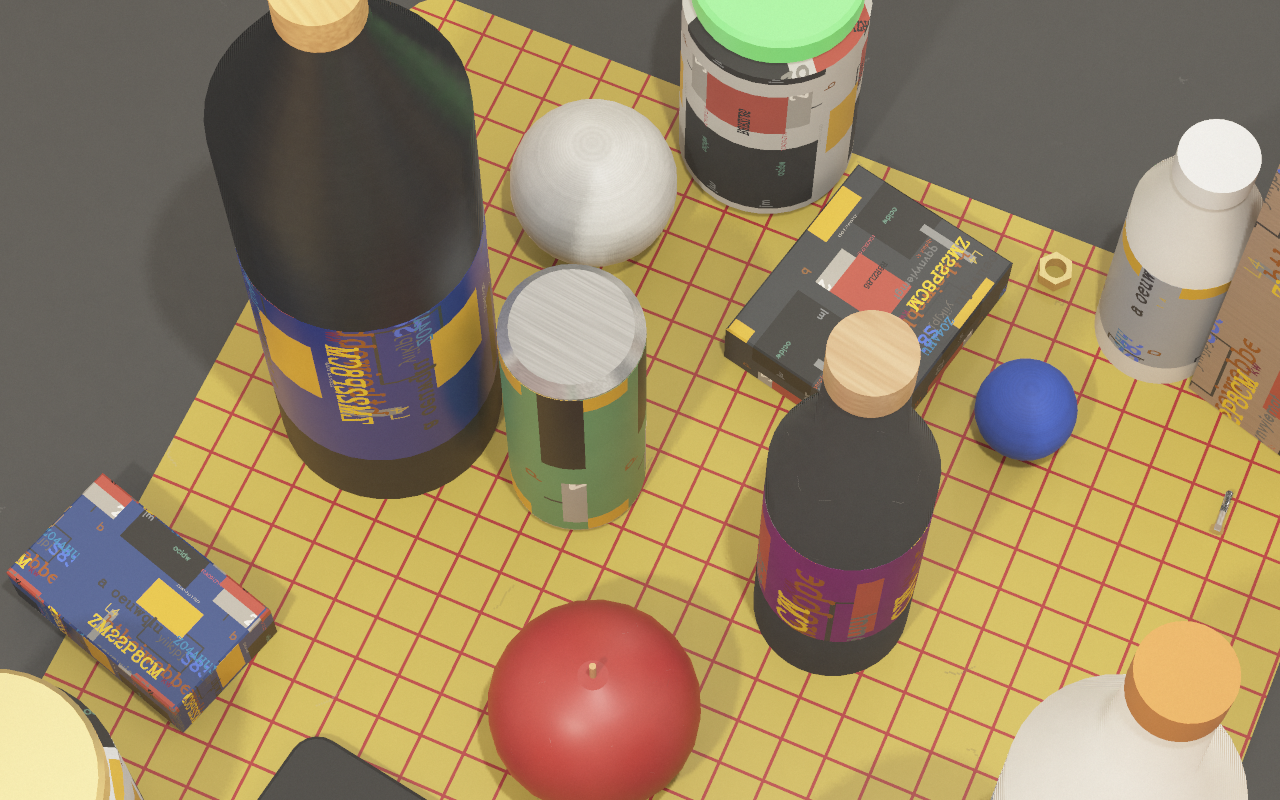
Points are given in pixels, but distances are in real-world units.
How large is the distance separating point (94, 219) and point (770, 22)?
0.304m

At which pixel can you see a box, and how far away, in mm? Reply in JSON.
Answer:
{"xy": [142, 602], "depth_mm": 1140}

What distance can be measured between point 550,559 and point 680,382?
9.1cm

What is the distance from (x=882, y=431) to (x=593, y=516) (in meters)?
0.212

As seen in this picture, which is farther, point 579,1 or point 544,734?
point 579,1

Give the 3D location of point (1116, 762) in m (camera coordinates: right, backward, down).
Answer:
(0.139, -0.887, 0.106)

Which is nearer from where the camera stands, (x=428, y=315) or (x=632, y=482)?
(x=428, y=315)

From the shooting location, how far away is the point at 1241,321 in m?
1.133

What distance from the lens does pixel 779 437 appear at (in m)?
1.037

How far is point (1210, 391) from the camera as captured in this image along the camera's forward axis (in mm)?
1193

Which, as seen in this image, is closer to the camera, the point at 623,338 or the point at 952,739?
the point at 623,338

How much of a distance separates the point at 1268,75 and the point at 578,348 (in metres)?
0.367

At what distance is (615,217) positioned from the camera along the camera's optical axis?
3.859ft

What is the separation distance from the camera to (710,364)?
120.9 centimetres

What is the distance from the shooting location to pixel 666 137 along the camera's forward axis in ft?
4.103

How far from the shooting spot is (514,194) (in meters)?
1.194

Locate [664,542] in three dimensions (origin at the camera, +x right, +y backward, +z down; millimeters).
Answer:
(10, -1179, 55)

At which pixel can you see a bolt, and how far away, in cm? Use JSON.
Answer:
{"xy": [1222, 514], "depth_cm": 117.9}

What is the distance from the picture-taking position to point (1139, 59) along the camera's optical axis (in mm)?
1268
